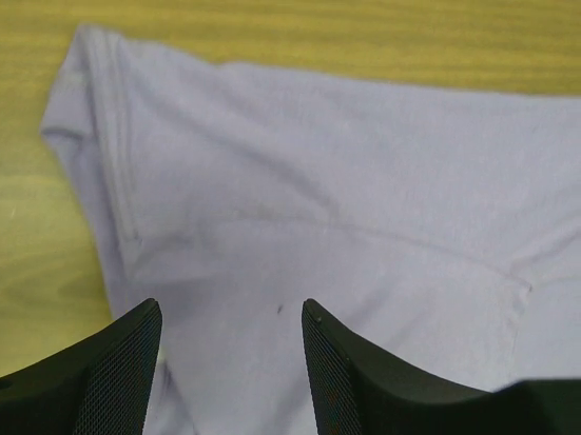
Question: Are the gripper fingertips closer than 5 cm to the cloth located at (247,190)?
Answer: No

